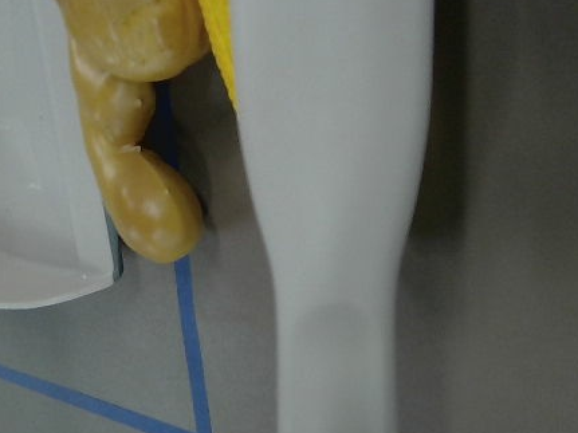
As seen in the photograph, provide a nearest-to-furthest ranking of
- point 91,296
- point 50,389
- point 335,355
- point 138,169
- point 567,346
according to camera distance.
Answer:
point 335,355, point 567,346, point 138,169, point 91,296, point 50,389

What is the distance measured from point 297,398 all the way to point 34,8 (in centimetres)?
23.7

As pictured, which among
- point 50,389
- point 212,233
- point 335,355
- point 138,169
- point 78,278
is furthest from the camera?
point 50,389

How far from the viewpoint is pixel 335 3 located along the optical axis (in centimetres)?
10.5

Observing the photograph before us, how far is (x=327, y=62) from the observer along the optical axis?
0.349 ft

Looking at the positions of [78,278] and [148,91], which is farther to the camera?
[78,278]

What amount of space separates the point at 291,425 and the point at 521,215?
4.18 inches

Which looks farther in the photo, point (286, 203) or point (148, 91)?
point (148, 91)

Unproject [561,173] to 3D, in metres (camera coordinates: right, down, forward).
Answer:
(0.076, -0.012, 0.175)

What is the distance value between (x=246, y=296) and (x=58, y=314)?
0.146 metres

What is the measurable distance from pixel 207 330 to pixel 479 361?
123 mm

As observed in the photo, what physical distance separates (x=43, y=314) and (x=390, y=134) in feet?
0.998

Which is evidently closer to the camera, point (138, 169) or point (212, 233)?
point (138, 169)

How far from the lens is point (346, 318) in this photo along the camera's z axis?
110 millimetres

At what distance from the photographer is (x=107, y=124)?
0.237 metres

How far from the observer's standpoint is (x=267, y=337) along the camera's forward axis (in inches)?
10.05

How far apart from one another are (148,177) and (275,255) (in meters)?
0.134

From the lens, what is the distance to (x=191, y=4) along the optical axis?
18.7 cm

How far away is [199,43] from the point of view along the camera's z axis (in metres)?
0.195

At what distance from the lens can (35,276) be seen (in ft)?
0.990

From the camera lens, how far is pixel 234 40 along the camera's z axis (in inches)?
4.59

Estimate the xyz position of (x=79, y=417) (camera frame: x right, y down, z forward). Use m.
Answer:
(-0.122, 0.117, 0.356)

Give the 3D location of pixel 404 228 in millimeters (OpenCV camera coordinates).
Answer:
(21, 2, 115)
